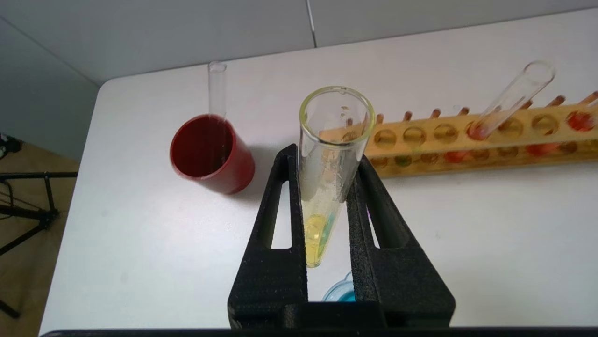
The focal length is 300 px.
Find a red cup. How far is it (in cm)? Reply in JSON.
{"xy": [210, 153], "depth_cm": 42.1}
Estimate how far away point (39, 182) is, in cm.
150.0
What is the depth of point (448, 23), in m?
0.430
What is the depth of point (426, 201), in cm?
36.9
